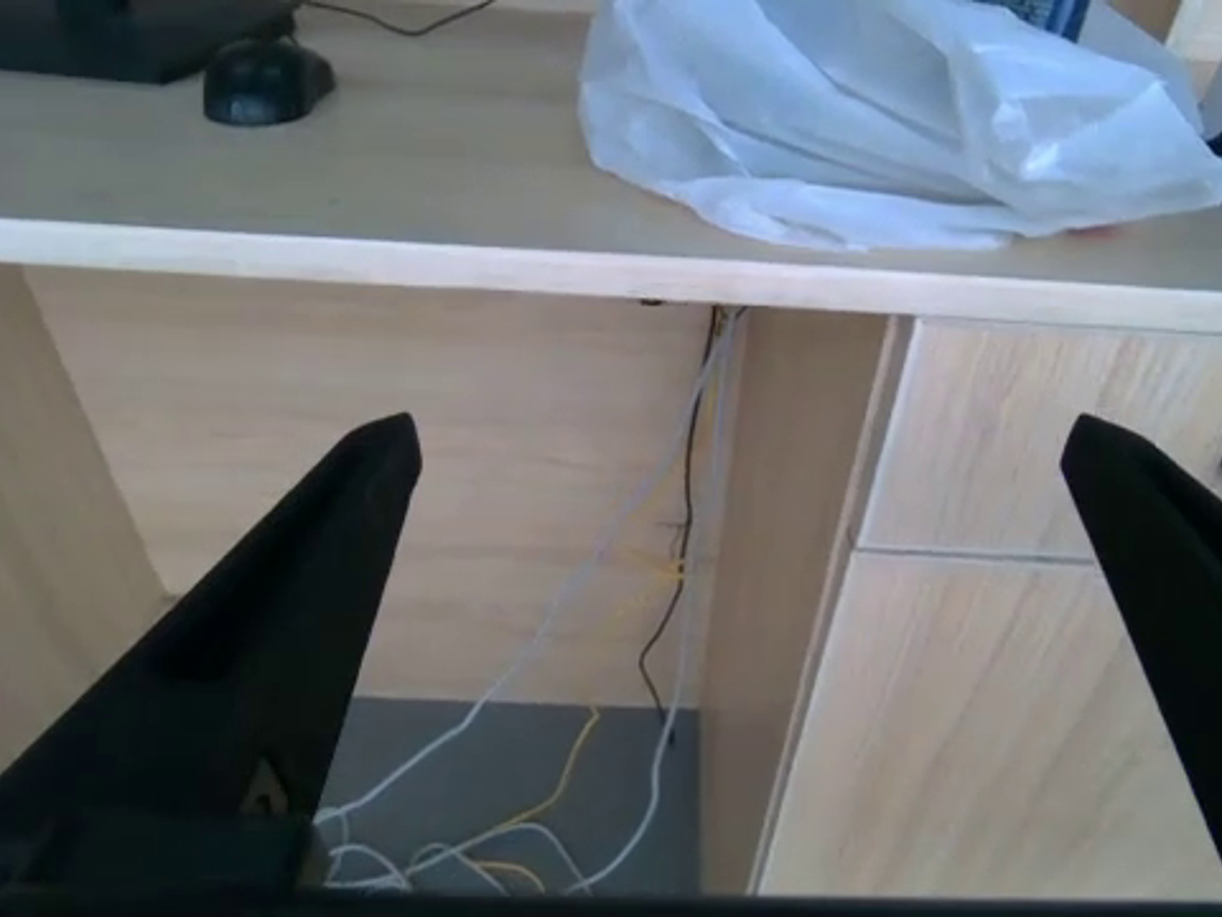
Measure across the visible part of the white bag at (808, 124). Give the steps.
True size ≈ 24.6 cm
Edges: (584, 124), (1197, 124)
Size in pixels = 1197 - 584 = 613 px
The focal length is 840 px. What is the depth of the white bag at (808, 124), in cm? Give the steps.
Depth = focal length · true size / size in pixels = 840 · 24.6 / 613 = 33.7 cm
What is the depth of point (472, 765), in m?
1.149
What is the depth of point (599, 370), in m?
0.878
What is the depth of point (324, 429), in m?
0.935
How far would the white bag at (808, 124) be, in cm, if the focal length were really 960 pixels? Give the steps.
Depth = focal length · true size / size in pixels = 960 · 24.6 / 613 = 38.5 cm
